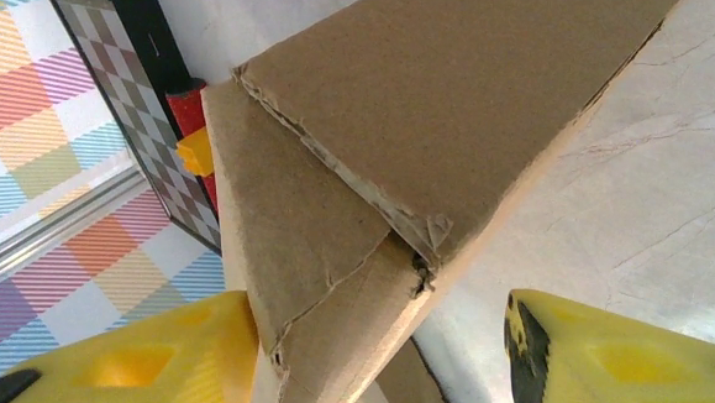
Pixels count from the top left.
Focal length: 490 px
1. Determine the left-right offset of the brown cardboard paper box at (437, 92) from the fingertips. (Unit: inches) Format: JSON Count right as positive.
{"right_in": 0.4}
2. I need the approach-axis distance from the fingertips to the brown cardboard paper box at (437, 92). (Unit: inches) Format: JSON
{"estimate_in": 0.8}
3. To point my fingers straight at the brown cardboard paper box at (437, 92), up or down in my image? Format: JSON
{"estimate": "up"}
